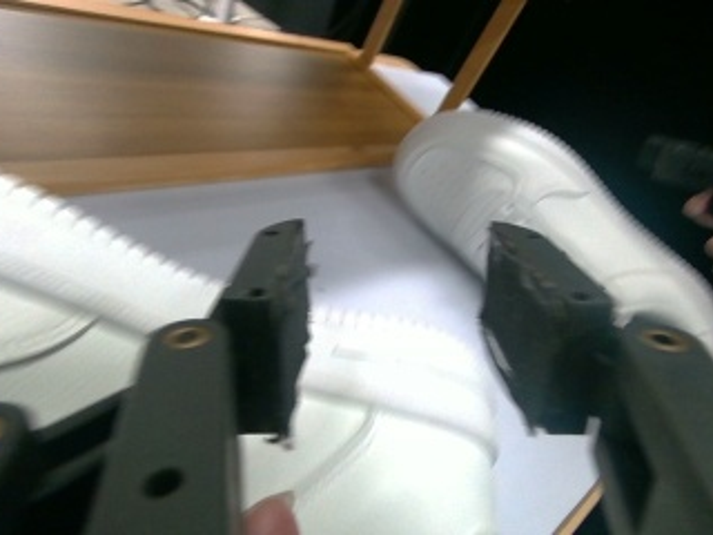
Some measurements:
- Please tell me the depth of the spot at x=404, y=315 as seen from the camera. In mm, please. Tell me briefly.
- Roughly 317 millimeters.
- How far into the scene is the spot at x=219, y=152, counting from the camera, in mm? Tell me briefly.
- About 348 millimeters from the camera.
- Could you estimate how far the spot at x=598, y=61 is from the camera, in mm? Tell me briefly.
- Roughly 1191 millimeters.
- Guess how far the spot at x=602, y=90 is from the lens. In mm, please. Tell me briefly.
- Around 1188 millimeters.
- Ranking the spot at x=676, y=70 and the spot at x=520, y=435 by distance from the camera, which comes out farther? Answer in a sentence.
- The spot at x=676, y=70, it's more distant.
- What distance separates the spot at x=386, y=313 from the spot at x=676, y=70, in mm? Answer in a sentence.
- I get 1162 millimeters.
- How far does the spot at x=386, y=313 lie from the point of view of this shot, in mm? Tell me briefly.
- Approximately 311 millimeters.
